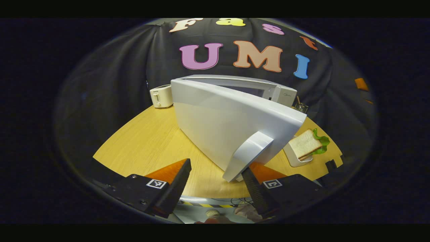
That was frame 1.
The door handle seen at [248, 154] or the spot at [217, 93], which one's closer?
door handle seen at [248, 154]
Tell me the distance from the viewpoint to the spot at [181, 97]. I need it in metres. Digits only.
0.260
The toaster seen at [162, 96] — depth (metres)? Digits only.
0.584
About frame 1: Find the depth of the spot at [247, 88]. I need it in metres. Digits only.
0.336
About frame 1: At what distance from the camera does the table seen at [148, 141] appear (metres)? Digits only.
0.342
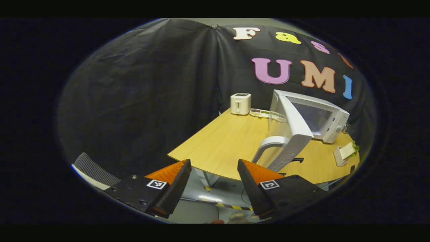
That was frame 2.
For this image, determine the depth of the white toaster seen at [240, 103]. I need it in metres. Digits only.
0.696
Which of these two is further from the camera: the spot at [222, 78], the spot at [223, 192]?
spot at [222, 78]
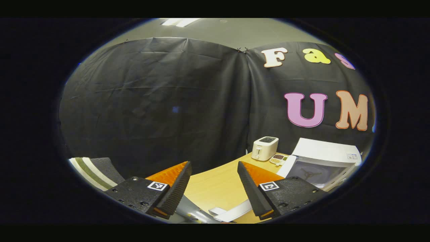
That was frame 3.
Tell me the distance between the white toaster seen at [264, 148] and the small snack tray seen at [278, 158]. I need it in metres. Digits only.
0.172
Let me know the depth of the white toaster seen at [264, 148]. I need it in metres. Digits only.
0.603
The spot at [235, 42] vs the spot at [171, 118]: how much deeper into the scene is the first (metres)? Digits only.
0.246
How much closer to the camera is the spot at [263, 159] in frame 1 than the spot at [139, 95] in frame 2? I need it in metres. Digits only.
0.313
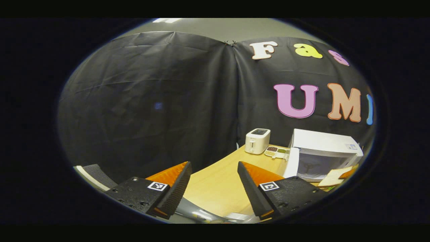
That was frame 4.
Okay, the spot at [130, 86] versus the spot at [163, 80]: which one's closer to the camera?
spot at [130, 86]
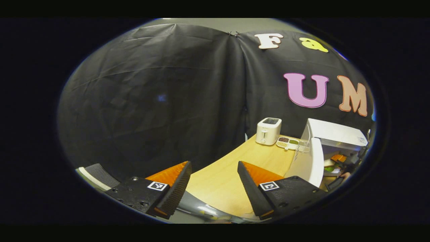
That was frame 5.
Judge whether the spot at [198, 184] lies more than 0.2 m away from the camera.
Yes
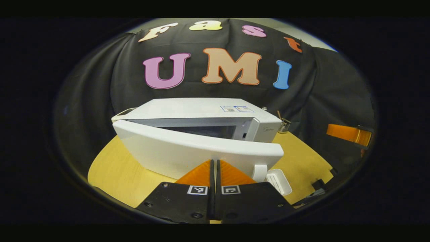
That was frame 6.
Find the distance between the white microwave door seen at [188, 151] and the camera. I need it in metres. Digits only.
0.145
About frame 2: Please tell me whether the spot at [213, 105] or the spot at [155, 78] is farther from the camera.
spot at [213, 105]
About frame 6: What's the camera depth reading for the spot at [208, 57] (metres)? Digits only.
0.511
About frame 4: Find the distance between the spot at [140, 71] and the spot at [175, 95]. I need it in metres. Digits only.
0.276
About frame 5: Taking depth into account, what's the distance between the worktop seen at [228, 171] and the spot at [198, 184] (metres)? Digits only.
0.143
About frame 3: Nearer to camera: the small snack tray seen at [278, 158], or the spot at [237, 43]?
small snack tray seen at [278, 158]
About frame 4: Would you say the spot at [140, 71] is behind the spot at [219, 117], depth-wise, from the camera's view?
No
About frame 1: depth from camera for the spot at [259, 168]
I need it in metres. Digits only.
0.107
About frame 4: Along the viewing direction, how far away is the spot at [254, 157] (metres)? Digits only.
0.617
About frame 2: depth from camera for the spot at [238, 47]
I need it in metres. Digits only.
0.687
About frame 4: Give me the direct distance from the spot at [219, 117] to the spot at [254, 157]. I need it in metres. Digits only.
0.424
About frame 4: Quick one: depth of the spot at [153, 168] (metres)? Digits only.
0.536
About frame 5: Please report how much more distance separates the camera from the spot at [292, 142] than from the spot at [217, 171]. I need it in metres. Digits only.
0.152
